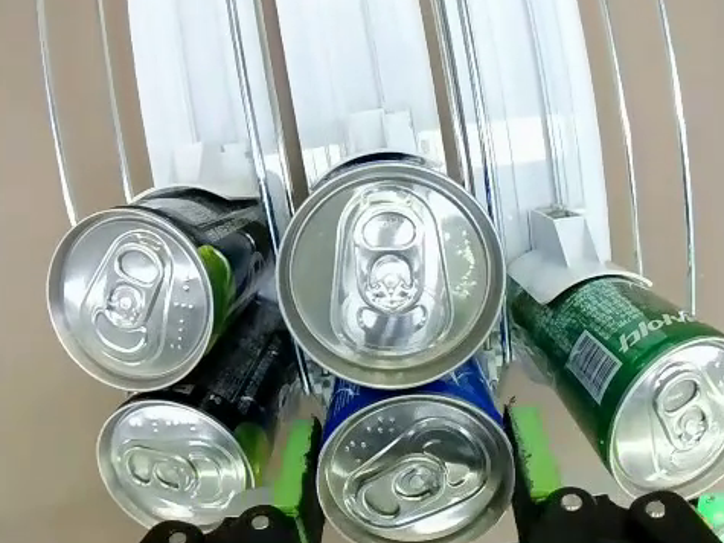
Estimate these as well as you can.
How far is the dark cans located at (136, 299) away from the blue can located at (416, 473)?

About 8.6 cm.

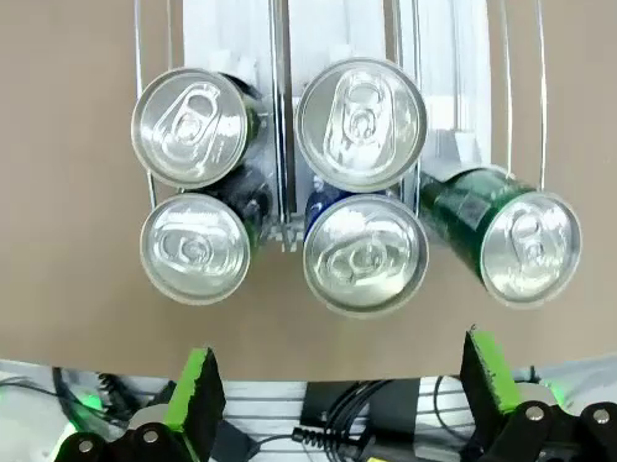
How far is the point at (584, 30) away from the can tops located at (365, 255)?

About 27.7 cm.

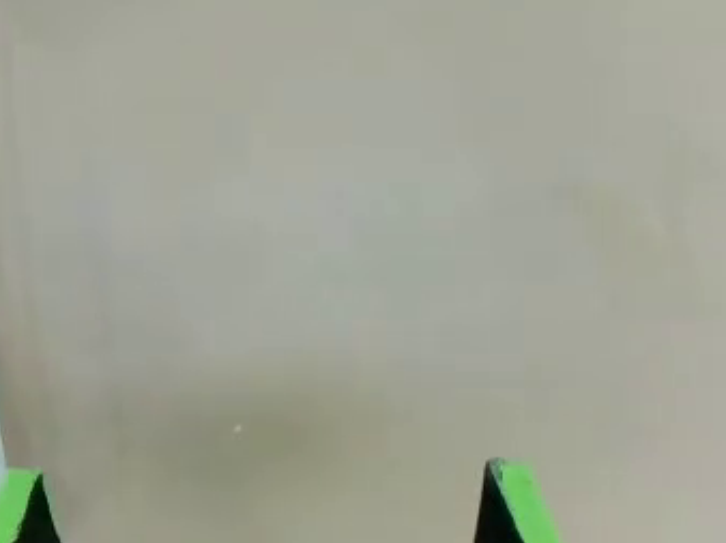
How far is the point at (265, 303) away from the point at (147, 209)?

About 7.2 cm.

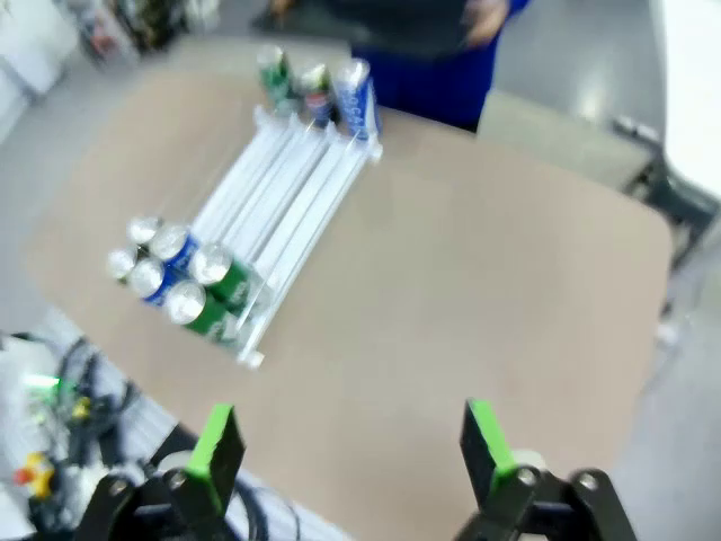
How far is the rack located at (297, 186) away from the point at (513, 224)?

About 32.6 cm.

